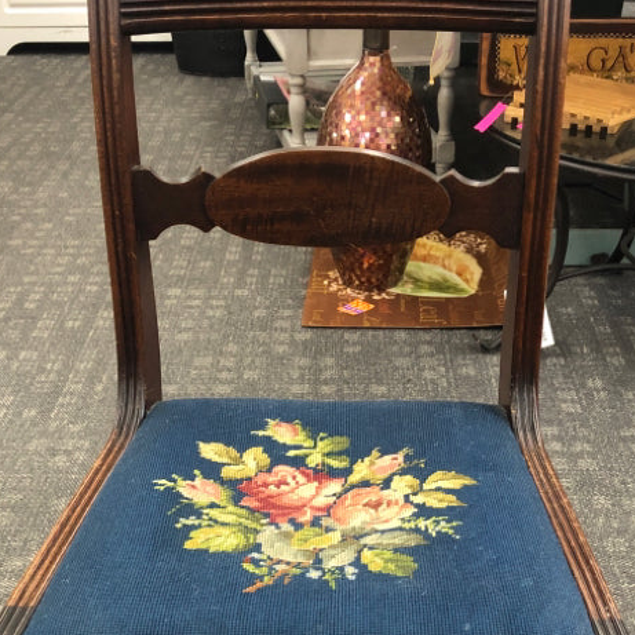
> How far is the dark wood chair frame @ (x=416, y=197) away from the blue needlepoint seat @ (x=317, y=568) in cm? Leave out the unit.
34
> distance camera the dark wood chair frame @ (x=416, y=197)
Measure in cm. Leave out the unit.
138
